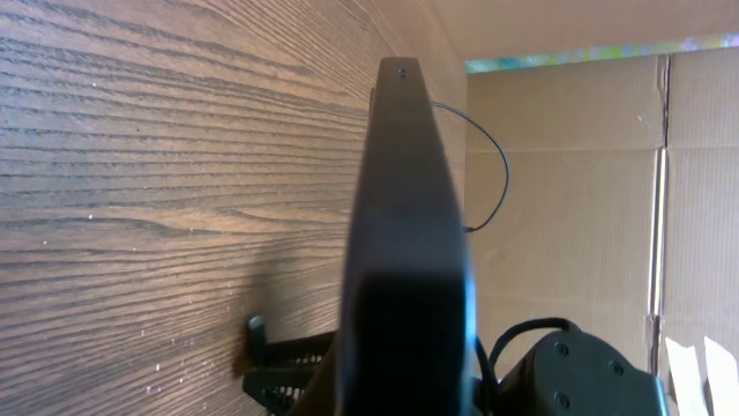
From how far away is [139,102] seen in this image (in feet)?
0.605

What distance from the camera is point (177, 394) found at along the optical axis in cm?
20.9

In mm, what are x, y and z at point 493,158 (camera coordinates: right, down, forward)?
(327, -133, 998)

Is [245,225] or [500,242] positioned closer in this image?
[245,225]

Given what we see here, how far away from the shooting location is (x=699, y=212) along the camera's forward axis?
2.659 feet

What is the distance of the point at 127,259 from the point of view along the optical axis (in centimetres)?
18.1

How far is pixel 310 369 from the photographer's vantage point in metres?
0.232

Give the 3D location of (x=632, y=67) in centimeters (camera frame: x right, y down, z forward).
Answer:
(61.2, -33.0, 86.8)

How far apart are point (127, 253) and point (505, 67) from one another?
1.013m

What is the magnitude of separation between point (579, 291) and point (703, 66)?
1.860ft

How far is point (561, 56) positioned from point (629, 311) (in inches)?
24.79

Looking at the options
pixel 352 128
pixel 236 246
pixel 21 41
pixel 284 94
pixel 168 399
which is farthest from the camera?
pixel 352 128

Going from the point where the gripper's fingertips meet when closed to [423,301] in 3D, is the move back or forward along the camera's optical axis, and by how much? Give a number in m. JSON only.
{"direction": "back", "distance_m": 0.046}

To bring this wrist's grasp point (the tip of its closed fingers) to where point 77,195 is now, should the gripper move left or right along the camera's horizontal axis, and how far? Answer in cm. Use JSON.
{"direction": "left", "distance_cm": 12.6}

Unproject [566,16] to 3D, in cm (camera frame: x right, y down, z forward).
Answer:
(38.5, -37.7, 73.0)

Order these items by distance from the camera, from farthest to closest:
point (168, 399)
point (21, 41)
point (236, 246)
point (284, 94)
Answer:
point (284, 94), point (236, 246), point (168, 399), point (21, 41)

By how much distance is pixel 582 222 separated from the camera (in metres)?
0.907

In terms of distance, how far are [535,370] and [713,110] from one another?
0.953 m

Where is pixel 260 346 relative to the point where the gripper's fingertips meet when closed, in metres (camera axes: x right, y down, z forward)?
(-0.078, 0.064, 0.172)

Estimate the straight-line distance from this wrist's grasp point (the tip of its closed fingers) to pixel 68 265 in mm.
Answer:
143

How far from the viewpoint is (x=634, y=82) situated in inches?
34.04

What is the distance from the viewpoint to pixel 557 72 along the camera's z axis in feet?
3.069

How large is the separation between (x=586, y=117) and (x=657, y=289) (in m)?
0.430

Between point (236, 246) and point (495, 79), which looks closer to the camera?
point (236, 246)

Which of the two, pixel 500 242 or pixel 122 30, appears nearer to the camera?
pixel 122 30

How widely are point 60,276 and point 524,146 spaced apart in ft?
3.232

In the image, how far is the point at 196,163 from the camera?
21.7 centimetres
